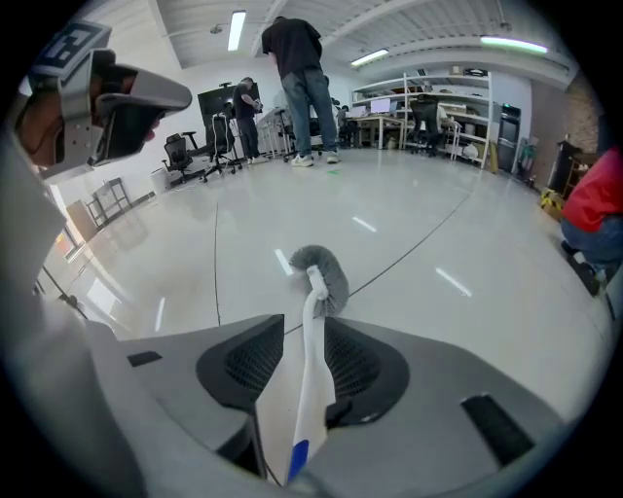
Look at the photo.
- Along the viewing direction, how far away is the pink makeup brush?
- I'd need a view that shows the pink makeup brush, and this one doesn't.
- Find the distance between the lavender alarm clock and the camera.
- I don't see the lavender alarm clock anywhere in the frame.
- Do you see a brush anywhere?
- yes
